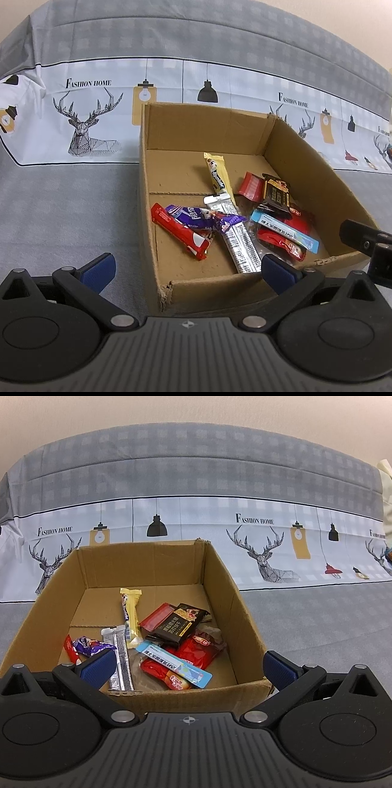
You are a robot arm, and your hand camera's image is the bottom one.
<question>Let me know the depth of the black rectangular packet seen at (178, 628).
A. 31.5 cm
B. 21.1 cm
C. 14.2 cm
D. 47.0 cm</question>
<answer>A.</answer>
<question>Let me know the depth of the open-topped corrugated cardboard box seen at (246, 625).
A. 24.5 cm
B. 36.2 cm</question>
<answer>A.</answer>
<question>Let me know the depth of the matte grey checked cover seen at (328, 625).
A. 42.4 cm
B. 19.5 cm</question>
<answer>A.</answer>
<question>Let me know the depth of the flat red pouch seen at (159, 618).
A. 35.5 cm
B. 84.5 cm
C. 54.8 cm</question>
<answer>A.</answer>
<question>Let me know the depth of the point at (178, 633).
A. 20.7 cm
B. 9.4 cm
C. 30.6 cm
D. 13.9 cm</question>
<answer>C.</answer>
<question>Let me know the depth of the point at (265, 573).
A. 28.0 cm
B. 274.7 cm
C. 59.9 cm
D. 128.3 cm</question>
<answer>C.</answer>
